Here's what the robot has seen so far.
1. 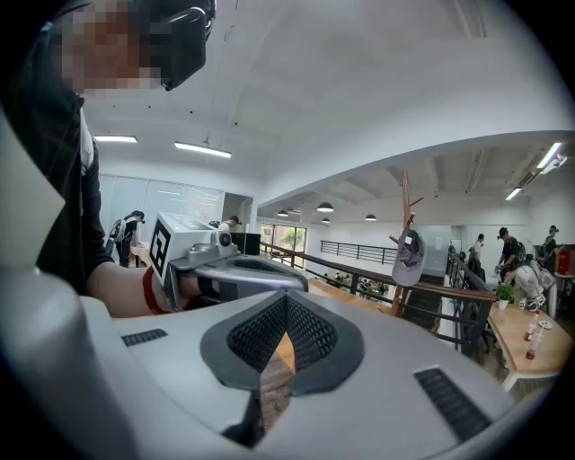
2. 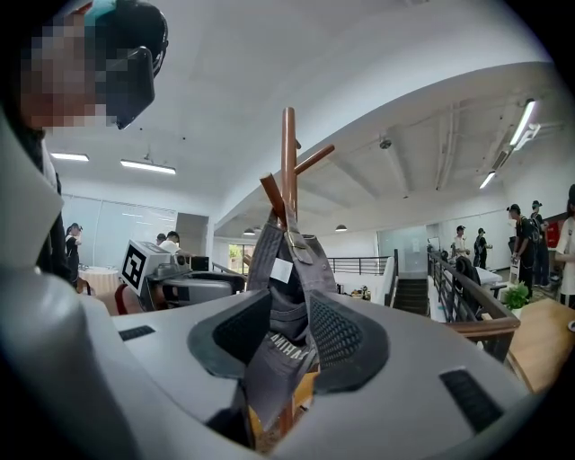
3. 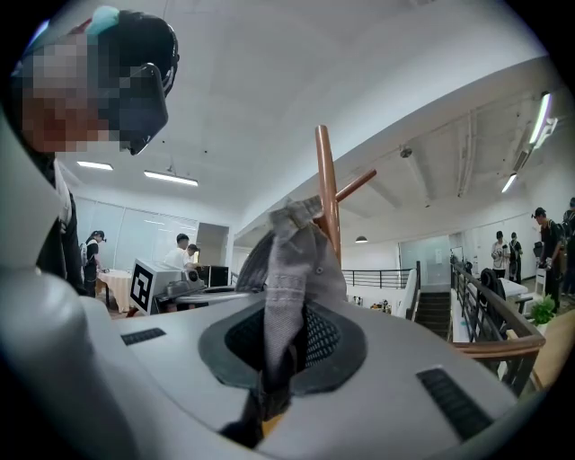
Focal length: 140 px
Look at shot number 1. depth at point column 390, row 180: 14.1 ft.
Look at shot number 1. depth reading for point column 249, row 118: 8.3 ft.
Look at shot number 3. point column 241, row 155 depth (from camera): 9.7 ft.
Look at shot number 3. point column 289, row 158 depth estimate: 5.1 ft.
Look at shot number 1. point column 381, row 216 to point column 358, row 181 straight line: 8.7 ft.
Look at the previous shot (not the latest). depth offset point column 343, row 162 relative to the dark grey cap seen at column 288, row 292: 10.4 ft.
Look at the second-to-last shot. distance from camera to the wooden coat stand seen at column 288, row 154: 0.9 ft.
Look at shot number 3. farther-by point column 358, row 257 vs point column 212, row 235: 7.9 ft.
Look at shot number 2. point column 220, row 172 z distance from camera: 12.2 ft.
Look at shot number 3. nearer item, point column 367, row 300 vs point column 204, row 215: Point column 204, row 215.
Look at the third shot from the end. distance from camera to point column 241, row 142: 11.0 ft.
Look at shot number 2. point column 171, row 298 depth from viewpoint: 0.5 ft.
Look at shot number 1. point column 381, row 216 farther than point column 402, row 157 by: 16.4 ft.
